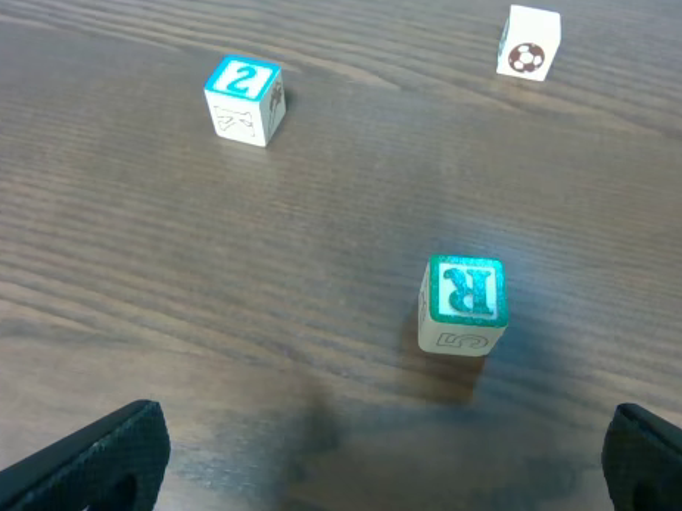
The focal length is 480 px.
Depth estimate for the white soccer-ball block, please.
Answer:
27.4 cm
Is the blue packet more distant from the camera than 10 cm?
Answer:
The camera can't see the blue packet from here.
